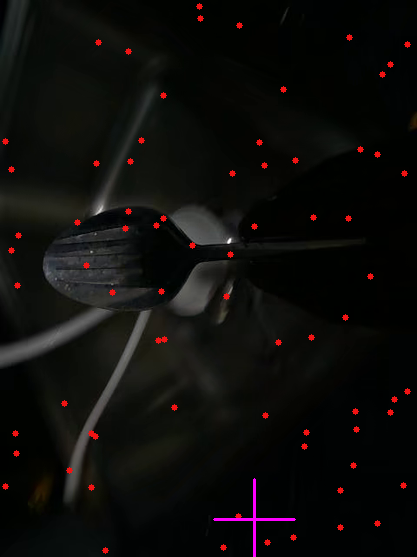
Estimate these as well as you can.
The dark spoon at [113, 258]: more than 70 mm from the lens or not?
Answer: yes
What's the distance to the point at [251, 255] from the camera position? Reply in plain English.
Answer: About 95 mm from the camera.
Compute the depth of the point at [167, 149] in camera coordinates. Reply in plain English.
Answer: It's about 429 mm away.
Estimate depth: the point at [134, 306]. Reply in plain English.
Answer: The depth is 134 mm.
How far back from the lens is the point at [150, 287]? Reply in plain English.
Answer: The depth is 125 mm.
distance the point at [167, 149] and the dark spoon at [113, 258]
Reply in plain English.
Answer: I'd say 338 mm.
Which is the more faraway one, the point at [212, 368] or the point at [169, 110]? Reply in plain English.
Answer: The point at [169, 110] is the more distant one.
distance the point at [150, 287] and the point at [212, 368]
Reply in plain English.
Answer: It's about 267 mm.
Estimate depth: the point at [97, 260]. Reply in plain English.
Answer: That's 128 mm.
